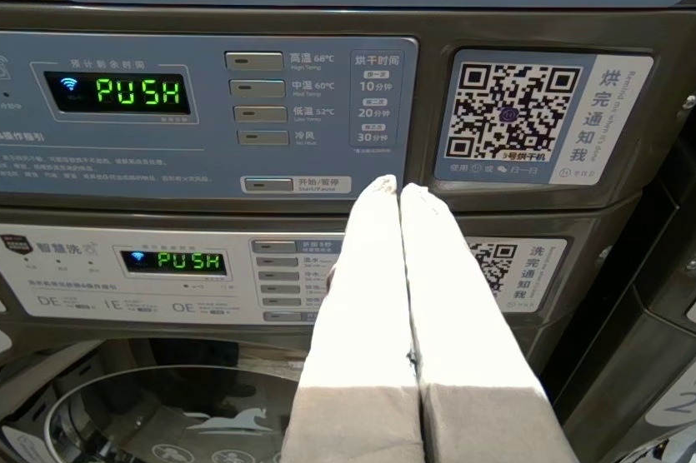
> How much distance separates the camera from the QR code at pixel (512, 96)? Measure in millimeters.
283 millimeters
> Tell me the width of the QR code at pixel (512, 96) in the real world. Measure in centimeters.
6.1 centimeters
